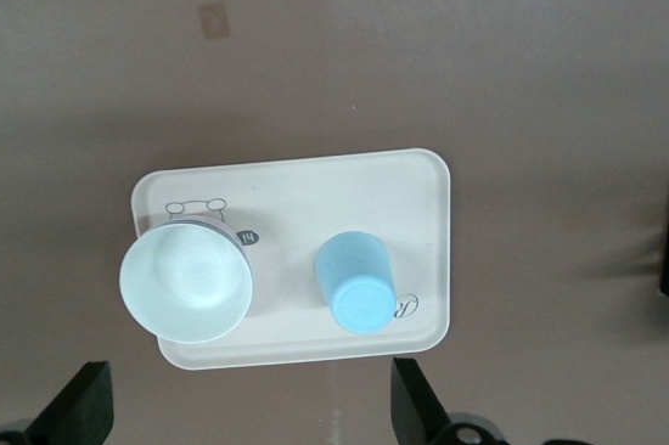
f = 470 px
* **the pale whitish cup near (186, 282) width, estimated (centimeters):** 11.9
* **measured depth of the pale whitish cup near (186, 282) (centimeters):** 46.9
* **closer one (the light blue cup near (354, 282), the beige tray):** light blue cup
